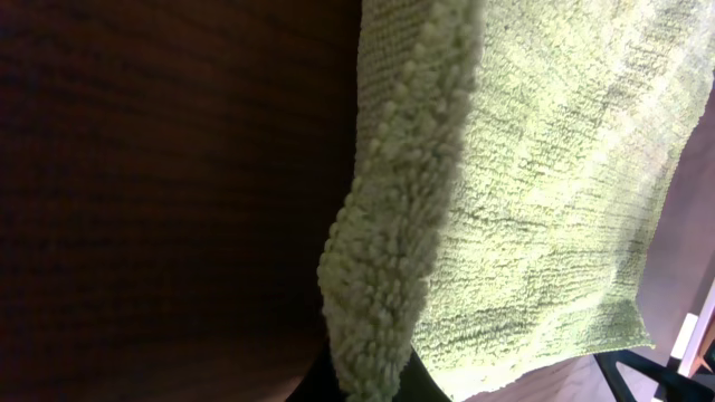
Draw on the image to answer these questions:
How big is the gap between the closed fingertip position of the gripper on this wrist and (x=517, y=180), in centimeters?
7.5

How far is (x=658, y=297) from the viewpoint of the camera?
1.273ft

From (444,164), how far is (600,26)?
10.5 cm

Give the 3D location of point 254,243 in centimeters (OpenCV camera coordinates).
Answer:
(-2.2, 0.9, 7.4)

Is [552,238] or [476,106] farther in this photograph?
[552,238]

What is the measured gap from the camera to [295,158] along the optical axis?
74mm

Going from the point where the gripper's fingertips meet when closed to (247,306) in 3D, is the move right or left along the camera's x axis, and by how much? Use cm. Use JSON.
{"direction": "left", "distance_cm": 2.3}

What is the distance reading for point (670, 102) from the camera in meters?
0.202

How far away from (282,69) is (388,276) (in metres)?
0.044

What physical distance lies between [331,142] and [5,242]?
55mm

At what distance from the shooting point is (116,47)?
0.052 m

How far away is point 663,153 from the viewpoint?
223 millimetres

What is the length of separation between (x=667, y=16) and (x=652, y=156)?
0.280 feet

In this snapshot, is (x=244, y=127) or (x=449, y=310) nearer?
(x=244, y=127)

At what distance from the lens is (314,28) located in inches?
2.72

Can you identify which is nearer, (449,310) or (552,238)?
(449,310)

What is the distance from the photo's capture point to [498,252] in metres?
0.131

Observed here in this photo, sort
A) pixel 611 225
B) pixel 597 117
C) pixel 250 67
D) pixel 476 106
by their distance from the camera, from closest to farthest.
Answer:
pixel 250 67, pixel 476 106, pixel 597 117, pixel 611 225

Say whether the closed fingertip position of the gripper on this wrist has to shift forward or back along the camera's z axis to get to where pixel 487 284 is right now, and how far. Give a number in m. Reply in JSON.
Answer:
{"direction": "forward", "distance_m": 0.038}

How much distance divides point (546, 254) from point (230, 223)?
0.138 m

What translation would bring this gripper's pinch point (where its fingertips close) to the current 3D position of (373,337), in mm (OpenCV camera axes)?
(3, -8, -26)

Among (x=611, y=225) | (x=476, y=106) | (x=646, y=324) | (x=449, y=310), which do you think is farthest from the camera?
(x=646, y=324)

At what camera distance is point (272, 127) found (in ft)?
0.228

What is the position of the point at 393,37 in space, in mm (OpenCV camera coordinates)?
(7, -33, 72)

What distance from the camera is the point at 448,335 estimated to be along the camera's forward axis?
12.5 cm

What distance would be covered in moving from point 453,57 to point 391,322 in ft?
0.174

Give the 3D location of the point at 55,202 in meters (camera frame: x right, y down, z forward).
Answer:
(-0.045, 0.000, 0.052)
